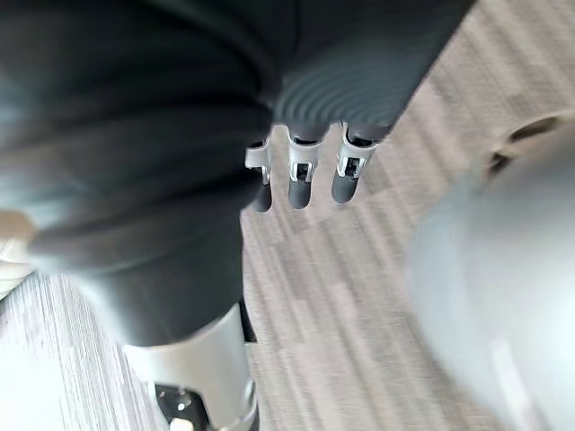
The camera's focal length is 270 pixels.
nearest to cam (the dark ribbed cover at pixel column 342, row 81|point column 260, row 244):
the dark ribbed cover at pixel column 342, row 81
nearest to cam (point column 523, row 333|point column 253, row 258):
point column 523, row 333
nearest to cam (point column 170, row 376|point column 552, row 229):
point column 170, row 376
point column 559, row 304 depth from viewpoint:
11.8 centimetres
